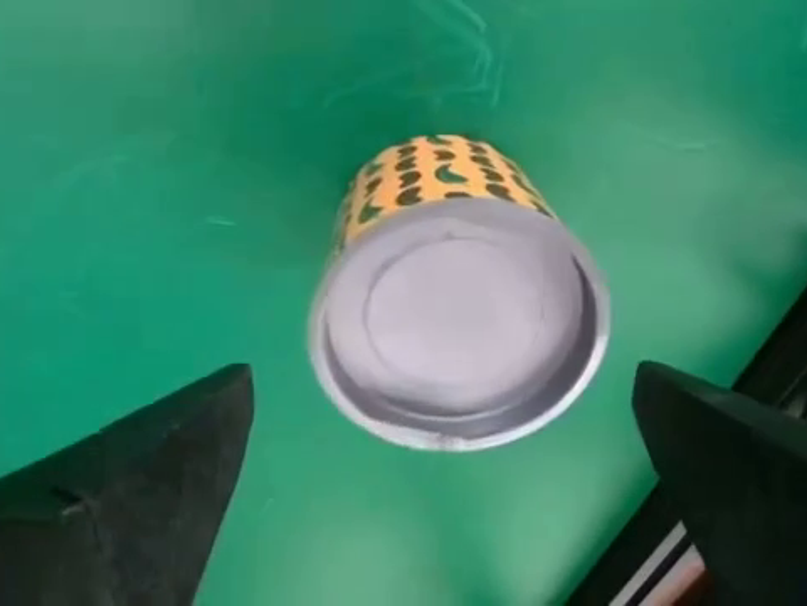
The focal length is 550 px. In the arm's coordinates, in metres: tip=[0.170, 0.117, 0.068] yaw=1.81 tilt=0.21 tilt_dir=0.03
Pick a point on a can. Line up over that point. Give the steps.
Can: at (459, 327)
Where the gripper would land: (455, 366)
Offset right in the picture ≈ 0.000 m
Offset up in the picture ≈ 0.009 m
Picture right, in the arm's axes = (cos(yaw), sin(yaw)) = (cos(1.81), sin(1.81)) = (-0.237, 0.972)
Picture up, in the arm's axes = (-sin(yaw), cos(yaw)) = (-0.972, -0.237)
Move = offset right × picture right + offset up × picture up = 0.000 × (-0.237, 0.972) + 0.009 × (-0.972, -0.237) = (-0.009, -0.002) m
New position = tip + move = (0.170, 0.117) + (-0.009, -0.002) = (0.161, 0.115) m
Length of the move = √((-0.009)² + (-0.002)²) = 0.009 m
Lined up before the move (within 0.02 m)? 0.009 < 0.02, so yes
